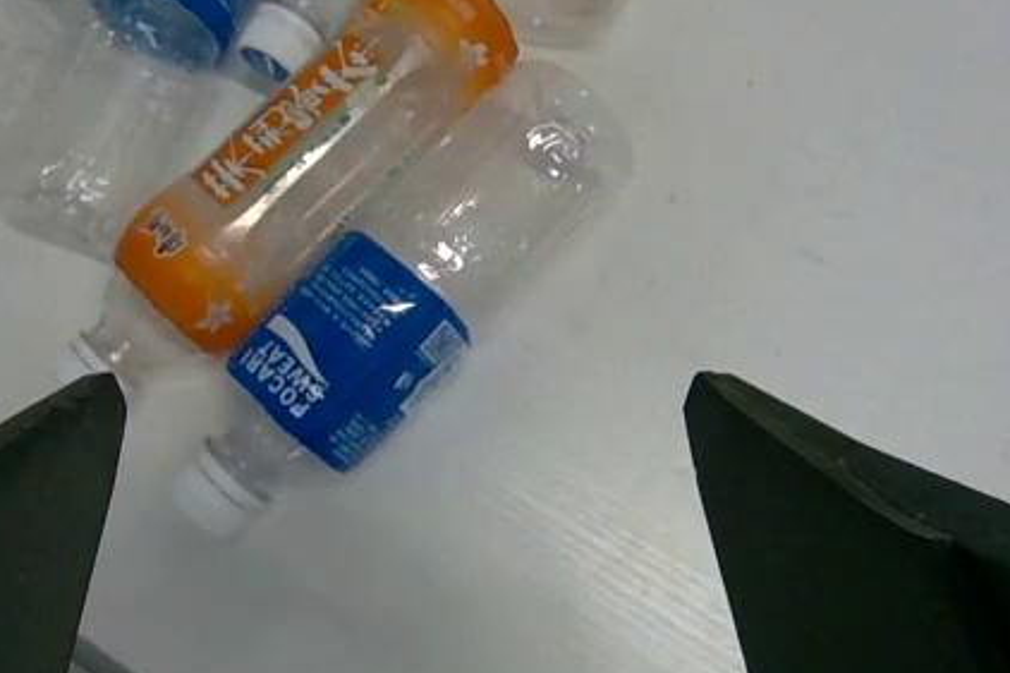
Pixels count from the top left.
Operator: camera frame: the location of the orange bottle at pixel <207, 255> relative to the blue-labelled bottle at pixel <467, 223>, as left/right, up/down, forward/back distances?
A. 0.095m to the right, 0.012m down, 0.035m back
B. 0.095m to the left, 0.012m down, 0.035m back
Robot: B
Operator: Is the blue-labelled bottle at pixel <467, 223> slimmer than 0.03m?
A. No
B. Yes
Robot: A
